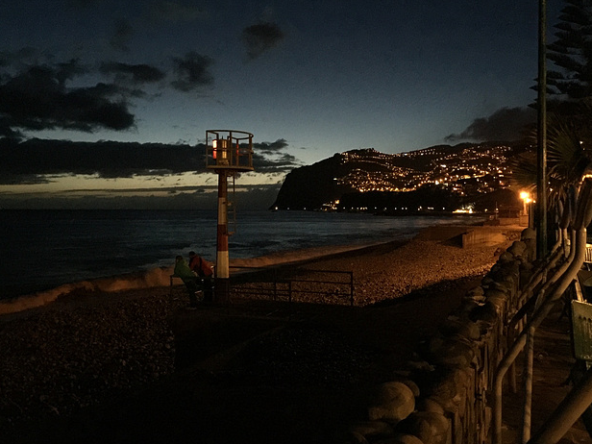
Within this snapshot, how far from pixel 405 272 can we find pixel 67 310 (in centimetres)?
1167

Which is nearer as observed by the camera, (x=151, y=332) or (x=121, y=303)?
(x=151, y=332)

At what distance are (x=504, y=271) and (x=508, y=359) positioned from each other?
293 cm

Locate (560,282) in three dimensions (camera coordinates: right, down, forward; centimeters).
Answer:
(147, 33, 287)

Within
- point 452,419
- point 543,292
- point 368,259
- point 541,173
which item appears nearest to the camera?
point 452,419

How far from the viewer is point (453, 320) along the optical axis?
3.44 metres

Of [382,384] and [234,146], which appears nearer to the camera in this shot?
[382,384]

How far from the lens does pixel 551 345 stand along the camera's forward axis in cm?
594

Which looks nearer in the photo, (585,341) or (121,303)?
(585,341)

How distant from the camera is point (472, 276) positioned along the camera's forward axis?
51.5 feet

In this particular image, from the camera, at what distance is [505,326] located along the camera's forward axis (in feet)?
14.8

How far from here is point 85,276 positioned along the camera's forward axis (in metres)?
31.8

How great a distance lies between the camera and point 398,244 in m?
34.1

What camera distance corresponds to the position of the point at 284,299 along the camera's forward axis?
576 inches

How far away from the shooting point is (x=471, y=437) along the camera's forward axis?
281 cm

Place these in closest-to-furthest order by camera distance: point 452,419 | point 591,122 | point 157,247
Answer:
1. point 452,419
2. point 591,122
3. point 157,247

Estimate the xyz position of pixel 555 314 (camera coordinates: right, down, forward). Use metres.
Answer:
(3.75, 1.34, 7.47)

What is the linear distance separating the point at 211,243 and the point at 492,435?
55.4 meters

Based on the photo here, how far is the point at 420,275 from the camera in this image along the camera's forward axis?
1830cm

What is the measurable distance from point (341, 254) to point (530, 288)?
2815 centimetres

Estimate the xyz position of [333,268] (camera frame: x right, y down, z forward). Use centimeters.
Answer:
(167, 210, 2324)

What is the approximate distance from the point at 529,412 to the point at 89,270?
116 feet

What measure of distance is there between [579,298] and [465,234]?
2403cm
